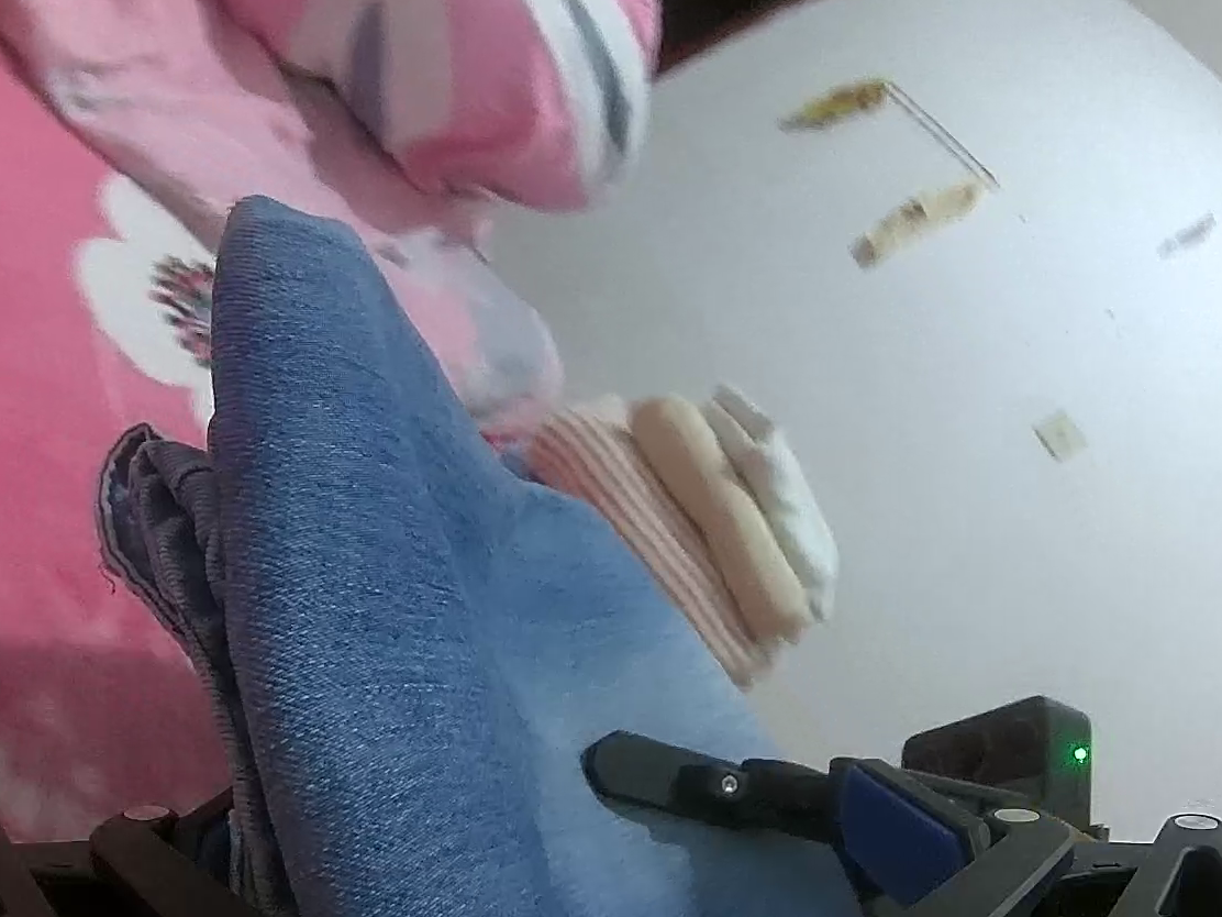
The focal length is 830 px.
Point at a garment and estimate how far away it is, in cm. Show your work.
Location: (669, 427)
Endpoints: (651, 399), (797, 638)
Size in pixels = √((797 − 651)² + (638 − 399)²) = 280 px
True size ≈ 24.0 cm
Depth = focal length × true size ÷ size in pixels = 830 × 24.0 ÷ 280 = 71.1 cm
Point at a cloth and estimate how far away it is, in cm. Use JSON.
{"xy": [584, 452], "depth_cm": 71.4}
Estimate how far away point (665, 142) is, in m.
1.983
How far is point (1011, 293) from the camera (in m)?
1.618
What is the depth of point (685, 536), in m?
0.685
